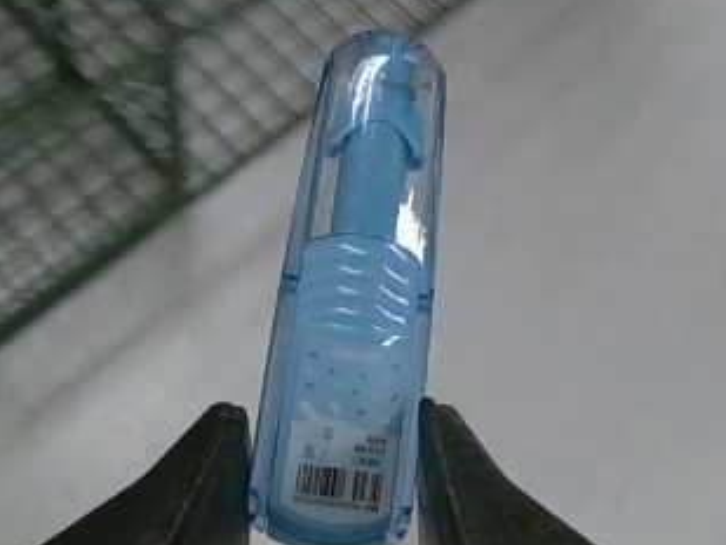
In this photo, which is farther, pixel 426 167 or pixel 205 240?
pixel 205 240

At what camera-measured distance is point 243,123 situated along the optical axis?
0.333 metres

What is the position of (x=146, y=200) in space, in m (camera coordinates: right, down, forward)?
(-0.073, -0.024, 0.316)

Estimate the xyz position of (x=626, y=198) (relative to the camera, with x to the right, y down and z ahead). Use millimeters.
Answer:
(97, -27, 340)

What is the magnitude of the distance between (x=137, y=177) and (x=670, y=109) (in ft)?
0.666

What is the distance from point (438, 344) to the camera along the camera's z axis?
0.310 m

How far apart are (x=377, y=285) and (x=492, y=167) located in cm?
20.7

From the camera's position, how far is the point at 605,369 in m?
0.314

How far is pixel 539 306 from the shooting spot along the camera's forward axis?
320 mm

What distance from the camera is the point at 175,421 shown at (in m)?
0.290

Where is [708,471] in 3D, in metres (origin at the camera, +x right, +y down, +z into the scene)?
(0.117, 0.067, 0.304)

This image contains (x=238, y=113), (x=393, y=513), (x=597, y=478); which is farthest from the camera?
(x=238, y=113)

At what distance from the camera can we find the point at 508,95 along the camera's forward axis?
0.351 metres

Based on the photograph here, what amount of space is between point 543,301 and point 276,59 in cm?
13.2

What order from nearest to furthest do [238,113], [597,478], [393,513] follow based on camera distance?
[393,513], [597,478], [238,113]

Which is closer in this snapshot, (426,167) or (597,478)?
(426,167)

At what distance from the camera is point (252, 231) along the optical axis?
318 millimetres

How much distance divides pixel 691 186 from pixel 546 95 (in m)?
0.065

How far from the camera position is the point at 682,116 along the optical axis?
35.8 cm

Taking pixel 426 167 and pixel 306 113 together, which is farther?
pixel 306 113

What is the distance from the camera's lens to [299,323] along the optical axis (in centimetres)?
14.0

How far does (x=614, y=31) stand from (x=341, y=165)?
0.843 ft

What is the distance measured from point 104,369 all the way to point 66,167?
0.241 feet
